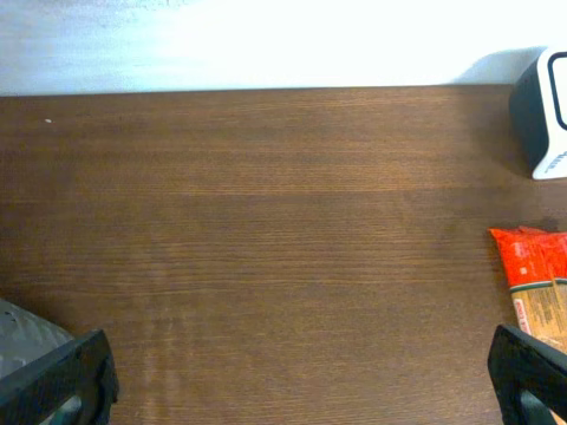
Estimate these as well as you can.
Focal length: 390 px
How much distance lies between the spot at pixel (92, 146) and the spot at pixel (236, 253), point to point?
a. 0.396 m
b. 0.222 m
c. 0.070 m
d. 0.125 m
b. 0.222 m
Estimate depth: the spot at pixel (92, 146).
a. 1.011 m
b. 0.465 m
b. 0.465 m
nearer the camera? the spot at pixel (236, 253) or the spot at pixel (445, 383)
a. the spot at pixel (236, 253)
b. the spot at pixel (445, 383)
b. the spot at pixel (445, 383)
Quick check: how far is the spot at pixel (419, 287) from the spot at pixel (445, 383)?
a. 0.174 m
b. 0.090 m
b. 0.090 m
